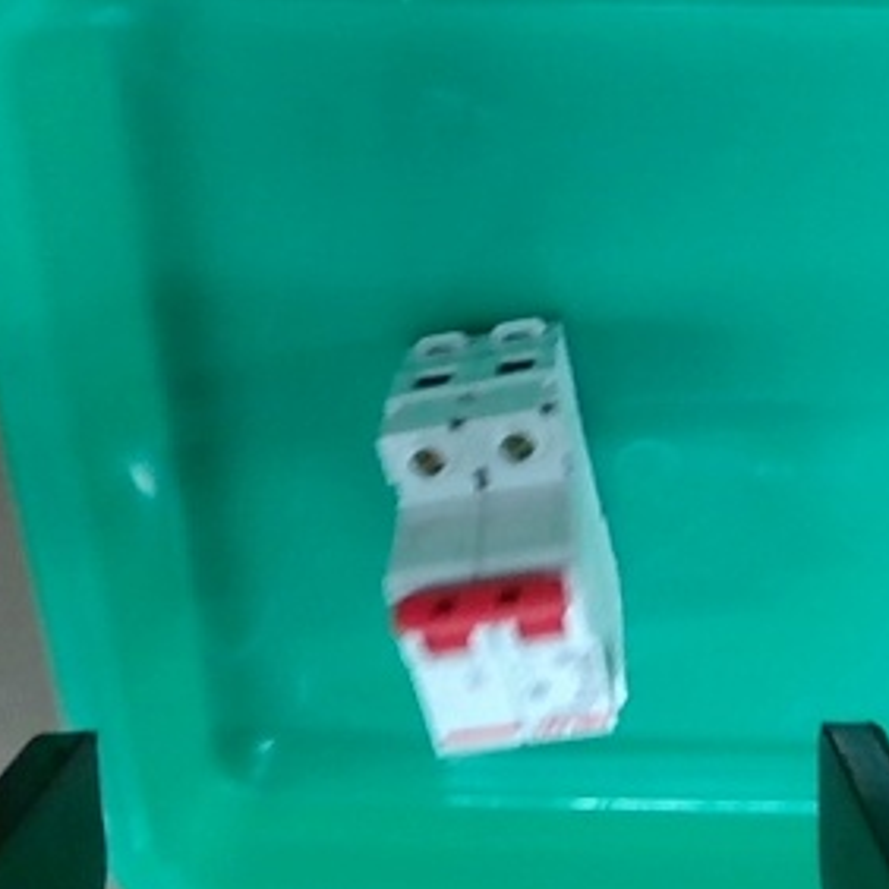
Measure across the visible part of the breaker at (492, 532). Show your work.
True size ≈ 8.5 cm
Edge pixels: (456, 333), (531, 745)
Size in the image = √((531 - 456)² + (745 - 333)²) = 419 px
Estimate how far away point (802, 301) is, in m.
0.265
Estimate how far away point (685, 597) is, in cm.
30.0
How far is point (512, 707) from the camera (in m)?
0.232
